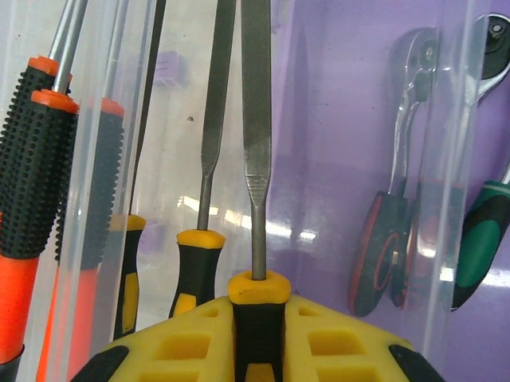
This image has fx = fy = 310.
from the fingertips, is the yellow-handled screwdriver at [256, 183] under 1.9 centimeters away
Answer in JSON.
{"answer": false}
